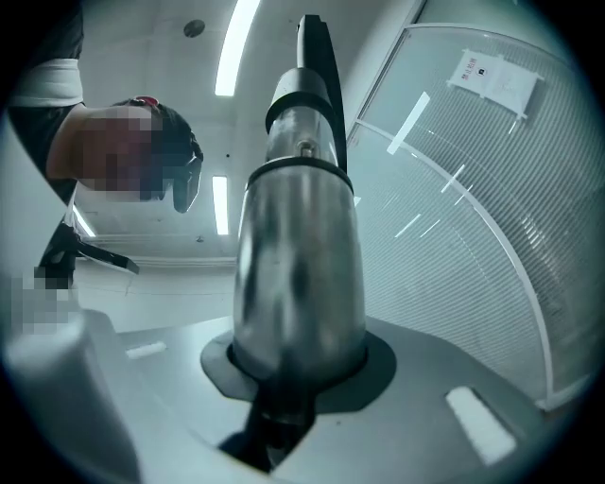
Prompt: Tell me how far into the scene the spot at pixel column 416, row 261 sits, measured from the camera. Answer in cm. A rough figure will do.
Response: 69 cm

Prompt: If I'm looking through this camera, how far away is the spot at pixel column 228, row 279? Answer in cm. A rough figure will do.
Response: 293 cm

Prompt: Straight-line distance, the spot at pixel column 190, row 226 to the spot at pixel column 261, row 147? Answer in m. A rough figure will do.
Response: 2.18 m

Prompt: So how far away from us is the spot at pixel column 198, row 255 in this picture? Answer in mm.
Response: 3106 mm

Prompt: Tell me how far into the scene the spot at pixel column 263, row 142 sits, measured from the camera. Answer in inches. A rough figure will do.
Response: 78 in

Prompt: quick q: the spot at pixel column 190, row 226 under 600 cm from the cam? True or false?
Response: true

